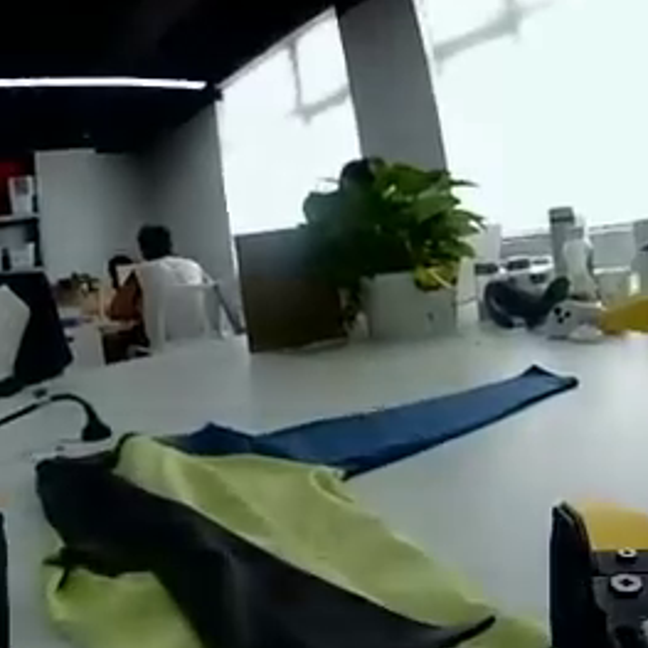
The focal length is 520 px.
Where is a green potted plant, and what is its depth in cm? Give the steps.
Pixel: (397, 237)
Edges: (369, 329), (403, 162)
Apparent size = √((403 - 369)² + (329 - 162)²) = 170 px
Real size ≈ 34.3 cm
Distance from the camera = focal length × real size / apparent size = 520 × 34.3 / 170 = 104.9 cm
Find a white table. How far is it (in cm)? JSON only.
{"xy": [587, 439], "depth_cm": 35.4}
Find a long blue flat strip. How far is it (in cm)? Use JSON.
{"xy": [402, 427], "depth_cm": 46.9}
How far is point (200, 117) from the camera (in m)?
4.78
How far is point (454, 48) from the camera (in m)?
2.57
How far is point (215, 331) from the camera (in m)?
3.05
